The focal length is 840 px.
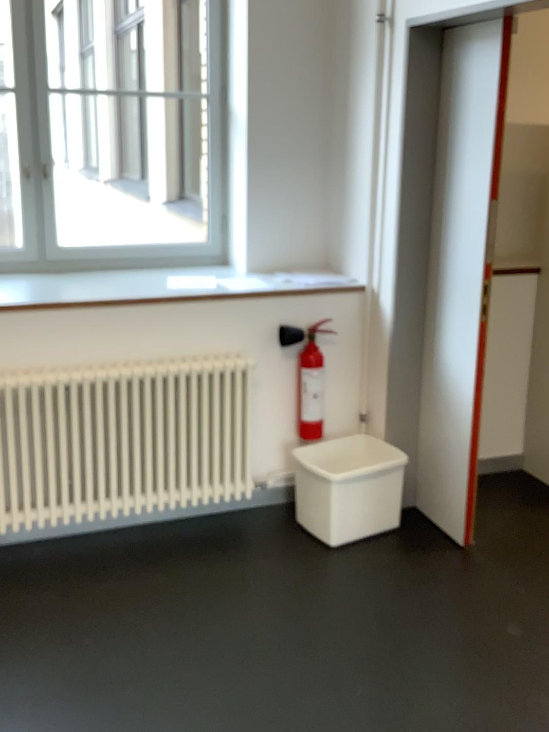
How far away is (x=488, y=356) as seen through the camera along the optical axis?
157 inches

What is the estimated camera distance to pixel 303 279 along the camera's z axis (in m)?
3.66

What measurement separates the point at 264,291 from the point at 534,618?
1.60 metres

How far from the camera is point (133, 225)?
13.2 feet

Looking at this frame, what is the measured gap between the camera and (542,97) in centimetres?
394

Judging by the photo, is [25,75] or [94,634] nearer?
[94,634]

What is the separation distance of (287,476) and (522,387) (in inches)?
50.0

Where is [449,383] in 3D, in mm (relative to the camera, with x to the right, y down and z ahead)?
(682, 67, 3261)

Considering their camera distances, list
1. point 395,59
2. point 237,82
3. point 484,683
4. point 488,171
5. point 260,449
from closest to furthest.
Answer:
point 484,683 < point 488,171 < point 395,59 < point 260,449 < point 237,82

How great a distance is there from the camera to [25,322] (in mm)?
3160

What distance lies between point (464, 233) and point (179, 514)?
1.58 meters

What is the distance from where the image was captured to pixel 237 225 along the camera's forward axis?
3.84 meters

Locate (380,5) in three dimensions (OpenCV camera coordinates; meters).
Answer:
(0.42, -1.45, 3.29)

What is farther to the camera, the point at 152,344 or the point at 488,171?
the point at 152,344

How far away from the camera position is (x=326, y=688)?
2.52m

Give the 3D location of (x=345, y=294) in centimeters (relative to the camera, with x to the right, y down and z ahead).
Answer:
(30, -30, 356)

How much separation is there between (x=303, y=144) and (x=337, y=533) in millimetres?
1741

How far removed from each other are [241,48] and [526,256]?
171 centimetres

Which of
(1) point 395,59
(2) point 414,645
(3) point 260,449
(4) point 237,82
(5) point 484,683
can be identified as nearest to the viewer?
(5) point 484,683

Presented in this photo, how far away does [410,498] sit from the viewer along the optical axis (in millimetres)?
3689

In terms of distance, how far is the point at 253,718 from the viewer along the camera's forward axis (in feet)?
7.82

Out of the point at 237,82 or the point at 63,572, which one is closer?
the point at 63,572

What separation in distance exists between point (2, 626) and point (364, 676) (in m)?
1.19
